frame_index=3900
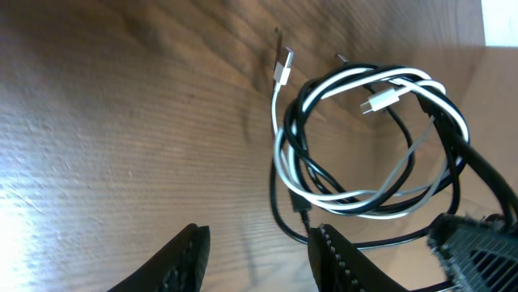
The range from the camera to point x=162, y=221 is 18.5 centimeters.
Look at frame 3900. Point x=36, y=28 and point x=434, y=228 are 21.5 centimeters apart.
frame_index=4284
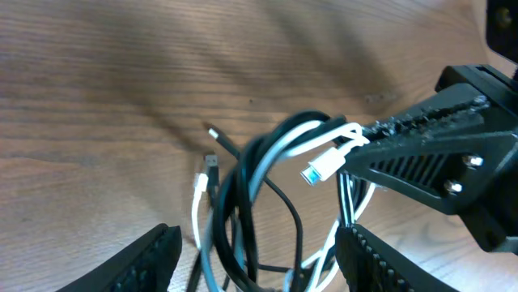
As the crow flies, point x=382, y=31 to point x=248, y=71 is 31.4 centimeters.
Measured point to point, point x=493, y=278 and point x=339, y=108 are 48.9 centimeters apart.
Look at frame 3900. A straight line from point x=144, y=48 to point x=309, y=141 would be 18.4 centimeters long.
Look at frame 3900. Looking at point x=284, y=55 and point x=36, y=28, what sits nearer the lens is point x=36, y=28.
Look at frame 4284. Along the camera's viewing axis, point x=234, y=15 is 32.6 centimeters out.
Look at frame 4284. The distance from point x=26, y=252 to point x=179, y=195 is 11.9 centimeters.
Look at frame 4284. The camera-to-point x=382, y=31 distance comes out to 48.2 centimeters.
